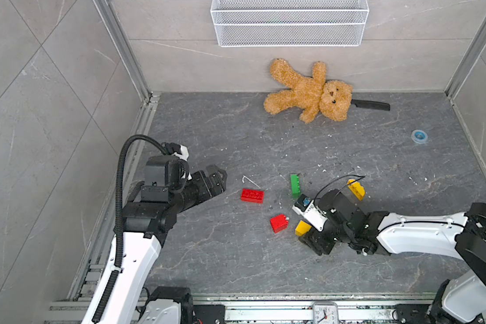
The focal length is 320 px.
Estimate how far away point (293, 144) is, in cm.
108.3
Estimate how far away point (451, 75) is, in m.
1.217
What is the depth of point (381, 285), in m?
0.808
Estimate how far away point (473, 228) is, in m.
0.501
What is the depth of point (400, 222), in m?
0.603
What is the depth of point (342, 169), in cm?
102.1
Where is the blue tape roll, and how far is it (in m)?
(419, 136), 1.103 m
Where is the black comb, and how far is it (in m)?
(373, 105), 1.196 m
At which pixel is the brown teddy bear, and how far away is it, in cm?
(314, 94), 113.4 cm
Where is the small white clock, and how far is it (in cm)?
(326, 316), 74.7 cm
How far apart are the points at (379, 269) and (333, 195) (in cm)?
28.3
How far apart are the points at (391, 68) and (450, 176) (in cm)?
42.9
